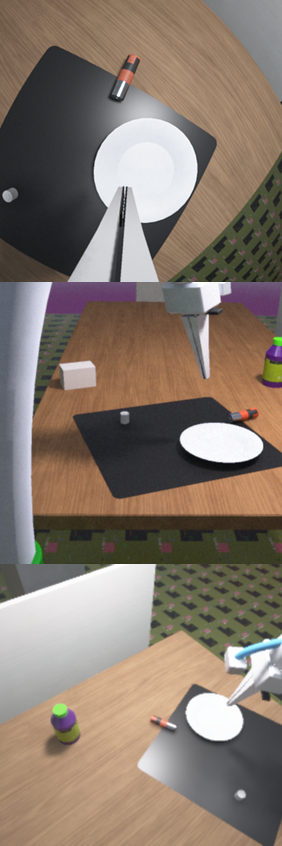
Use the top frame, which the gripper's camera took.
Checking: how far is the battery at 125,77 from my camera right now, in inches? From the viewpoint of this photo, the battery at 125,77 is 9.8 in away.
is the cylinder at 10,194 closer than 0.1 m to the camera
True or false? False.
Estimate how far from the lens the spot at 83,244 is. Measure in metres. The camera is separated from the spot at 83,244 by 0.252 m.
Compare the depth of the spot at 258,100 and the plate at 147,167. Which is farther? Between the spot at 258,100 and the plate at 147,167, the more distant from the lens is the spot at 258,100.
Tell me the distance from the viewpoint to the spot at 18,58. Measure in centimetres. From the lens, the spot at 18,58 is about 23.5 cm away.
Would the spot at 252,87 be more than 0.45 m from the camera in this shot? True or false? False.
